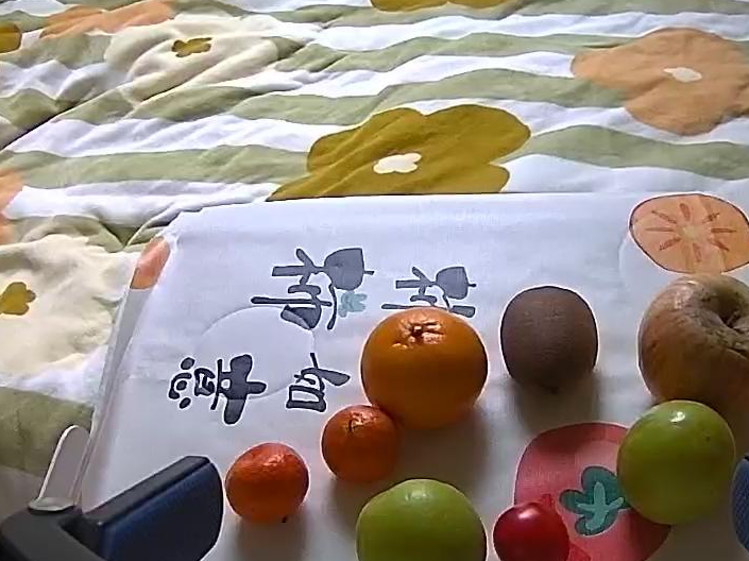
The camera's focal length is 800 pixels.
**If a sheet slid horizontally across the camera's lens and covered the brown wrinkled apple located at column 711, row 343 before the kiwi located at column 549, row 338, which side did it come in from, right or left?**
Right

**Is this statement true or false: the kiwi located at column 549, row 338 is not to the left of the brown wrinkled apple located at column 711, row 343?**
False

